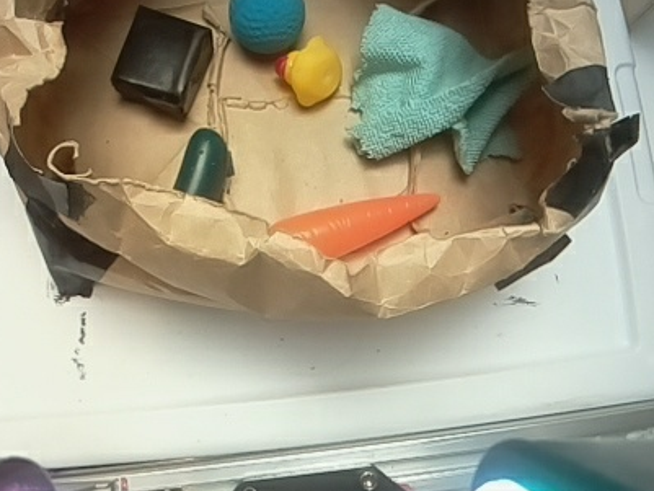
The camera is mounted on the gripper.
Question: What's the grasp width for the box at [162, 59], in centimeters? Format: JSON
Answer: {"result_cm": 4.6}

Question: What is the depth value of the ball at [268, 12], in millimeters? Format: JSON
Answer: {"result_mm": 272}

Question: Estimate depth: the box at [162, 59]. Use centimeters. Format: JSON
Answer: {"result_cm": 28.1}

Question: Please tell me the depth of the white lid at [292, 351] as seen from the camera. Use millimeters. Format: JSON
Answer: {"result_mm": 295}

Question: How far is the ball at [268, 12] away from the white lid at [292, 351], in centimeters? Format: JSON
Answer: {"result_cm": 17.8}

